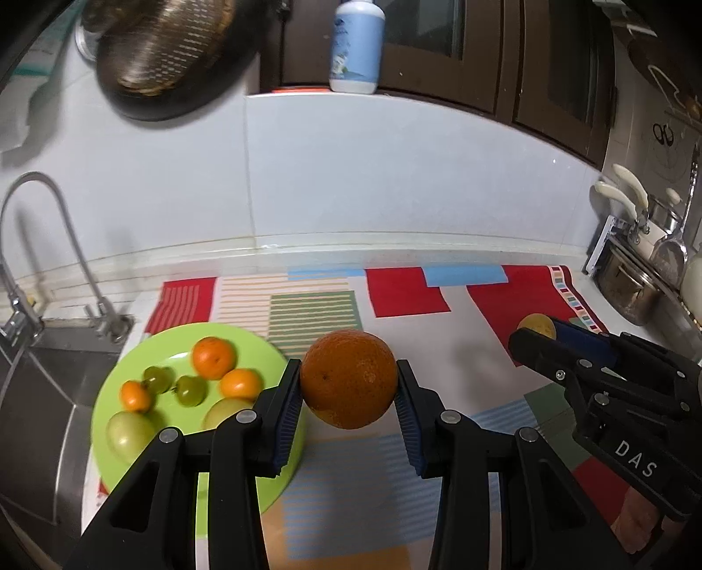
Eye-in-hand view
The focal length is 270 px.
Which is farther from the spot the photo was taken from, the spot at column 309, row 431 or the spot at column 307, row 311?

The spot at column 307, row 311

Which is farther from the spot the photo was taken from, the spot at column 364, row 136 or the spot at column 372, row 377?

The spot at column 364, row 136

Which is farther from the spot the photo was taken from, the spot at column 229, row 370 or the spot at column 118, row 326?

The spot at column 118, row 326

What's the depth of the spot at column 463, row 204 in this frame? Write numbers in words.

Thirty-six centimetres

